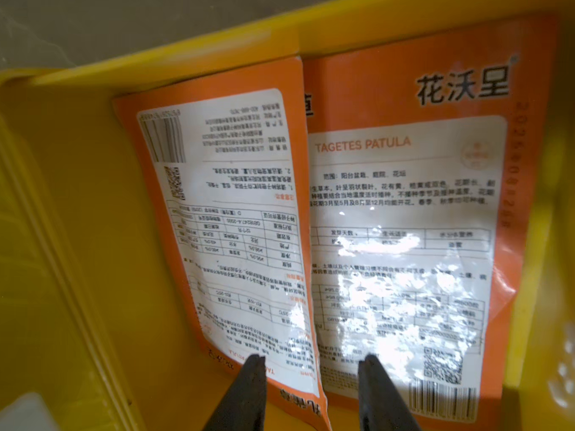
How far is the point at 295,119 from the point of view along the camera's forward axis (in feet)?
0.339

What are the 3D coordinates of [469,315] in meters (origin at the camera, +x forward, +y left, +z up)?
(0.116, -0.077, -0.039)

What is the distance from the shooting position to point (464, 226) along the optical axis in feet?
0.338

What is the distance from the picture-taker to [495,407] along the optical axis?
13.1 cm

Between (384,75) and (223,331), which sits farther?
(223,331)

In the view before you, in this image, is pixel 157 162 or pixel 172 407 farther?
pixel 172 407

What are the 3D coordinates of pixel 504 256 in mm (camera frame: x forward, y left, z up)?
(102, -81, -14)

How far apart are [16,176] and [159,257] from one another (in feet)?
0.291

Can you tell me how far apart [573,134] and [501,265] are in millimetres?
47

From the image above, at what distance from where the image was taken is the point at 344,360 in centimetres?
15.4

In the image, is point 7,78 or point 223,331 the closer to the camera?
point 7,78

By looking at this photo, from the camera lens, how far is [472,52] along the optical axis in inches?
3.19

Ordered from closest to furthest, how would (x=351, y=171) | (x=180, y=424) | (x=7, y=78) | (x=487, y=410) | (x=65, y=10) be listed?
1. (x=7, y=78)
2. (x=351, y=171)
3. (x=487, y=410)
4. (x=65, y=10)
5. (x=180, y=424)

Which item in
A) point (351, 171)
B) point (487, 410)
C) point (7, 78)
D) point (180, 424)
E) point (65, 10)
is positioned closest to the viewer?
point (7, 78)

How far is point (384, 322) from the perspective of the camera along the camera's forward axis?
0.443 feet

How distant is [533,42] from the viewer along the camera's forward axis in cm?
7.5

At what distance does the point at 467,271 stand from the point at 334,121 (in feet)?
0.249

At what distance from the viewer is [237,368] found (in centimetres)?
18.5

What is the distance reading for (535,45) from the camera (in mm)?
75

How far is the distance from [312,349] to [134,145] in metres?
0.128

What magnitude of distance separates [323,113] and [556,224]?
0.088m

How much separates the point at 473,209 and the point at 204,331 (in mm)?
164

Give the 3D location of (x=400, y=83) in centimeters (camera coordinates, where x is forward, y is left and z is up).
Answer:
(9.2, -3.8, 4.1)
